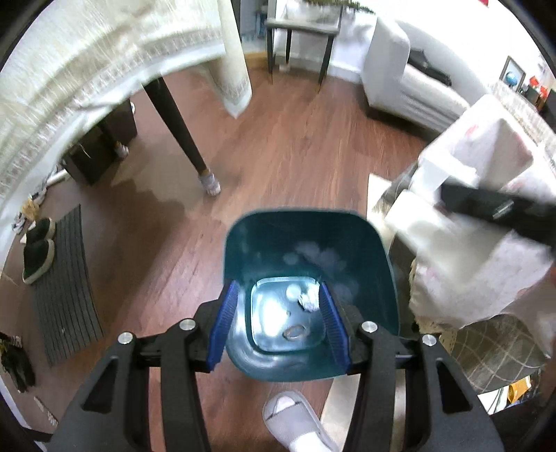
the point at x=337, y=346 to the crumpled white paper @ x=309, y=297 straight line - 446 millimeters
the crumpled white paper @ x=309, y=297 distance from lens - 504 millimeters
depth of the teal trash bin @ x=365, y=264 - 332 millimeters
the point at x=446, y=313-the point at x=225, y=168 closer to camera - the point at x=446, y=313
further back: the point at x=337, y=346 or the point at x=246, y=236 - the point at x=246, y=236
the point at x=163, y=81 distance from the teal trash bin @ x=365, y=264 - 518 millimeters
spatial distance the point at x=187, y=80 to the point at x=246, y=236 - 1467 millimeters
